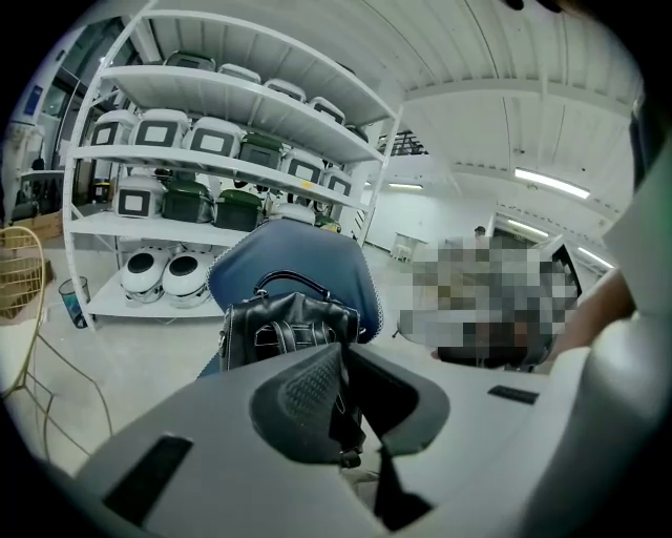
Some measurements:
extra depth of the spot at pixel x=196, y=238 over the bag at x=286, y=324 (centimetres):
42.0
extra depth of the spot at pixel x=209, y=327 over the spot at pixel x=302, y=248 (centimetres):
49.5
extra depth of the spot at pixel x=407, y=203 over the spot at pixel x=291, y=308 (centimetres):
437.4
extra depth of the spot at pixel x=393, y=187 over the spot at pixel x=260, y=149 (centimetres):
411.3
estimated 3D distance, the spot at pixel x=302, y=248 to the bag at x=286, y=324 (centimetres):
22.2
distance from the spot at pixel x=260, y=149 to the spot at pixel x=209, y=327 (centimetres):
125.6
